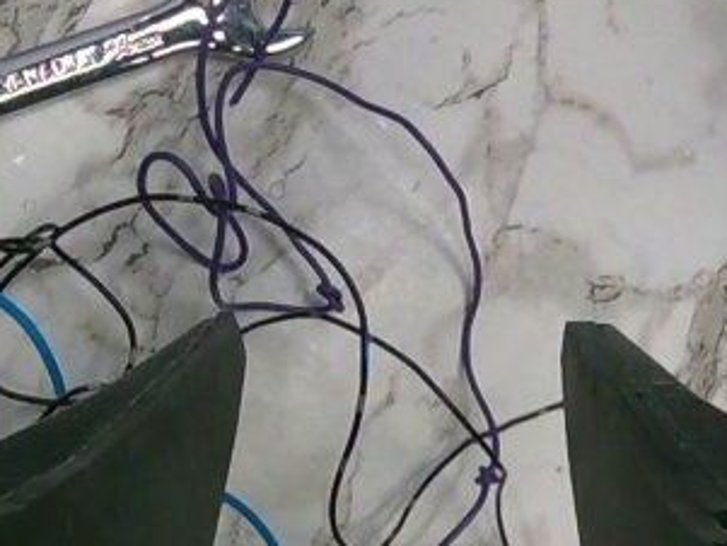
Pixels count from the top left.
Q: Please determine how far apart the surface at (402, 269) and the surface at (421, 283) are. I need it in centimetres.
A: 0.7 cm
Q: At what distance from the camera does the surface at (334, 257) appear, in centimetres?
A: 24.1 cm
Q: What's the camera's distance to the surface at (696, 332), in centimetres?
A: 28.6 cm
